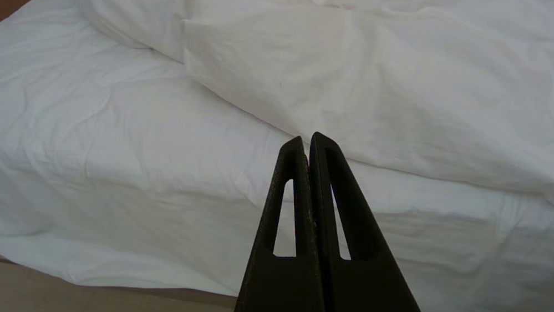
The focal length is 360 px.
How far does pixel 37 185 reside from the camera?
0.523m

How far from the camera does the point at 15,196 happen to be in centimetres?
55.7

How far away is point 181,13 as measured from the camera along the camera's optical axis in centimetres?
53.5

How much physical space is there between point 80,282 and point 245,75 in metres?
0.471

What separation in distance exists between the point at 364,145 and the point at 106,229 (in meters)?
0.414

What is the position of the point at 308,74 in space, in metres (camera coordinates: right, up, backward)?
(0.037, 0.097, -0.436)

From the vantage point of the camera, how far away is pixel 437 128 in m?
0.396

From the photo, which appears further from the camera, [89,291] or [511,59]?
[89,291]

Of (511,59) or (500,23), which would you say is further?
(500,23)

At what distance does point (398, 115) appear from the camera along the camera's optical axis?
413mm

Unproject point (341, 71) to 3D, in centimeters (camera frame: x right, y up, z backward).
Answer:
(7.7, 10.1, -44.2)

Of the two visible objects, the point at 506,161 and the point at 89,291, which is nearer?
the point at 506,161

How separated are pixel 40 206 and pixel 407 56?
22.40 inches

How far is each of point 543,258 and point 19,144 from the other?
0.689m

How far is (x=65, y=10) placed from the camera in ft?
2.378

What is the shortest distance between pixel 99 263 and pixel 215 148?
0.332 m

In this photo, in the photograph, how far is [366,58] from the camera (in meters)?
0.438

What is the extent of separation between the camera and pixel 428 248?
0.447m

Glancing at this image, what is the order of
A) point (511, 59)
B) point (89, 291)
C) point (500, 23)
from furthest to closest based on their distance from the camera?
point (89, 291)
point (500, 23)
point (511, 59)

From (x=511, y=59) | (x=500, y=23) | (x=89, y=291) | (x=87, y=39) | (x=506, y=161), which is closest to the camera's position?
(x=506, y=161)

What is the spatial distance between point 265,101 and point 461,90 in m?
0.219

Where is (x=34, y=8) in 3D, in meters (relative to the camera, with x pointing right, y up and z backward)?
(-0.501, 0.304, -0.749)

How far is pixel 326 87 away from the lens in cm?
44.0
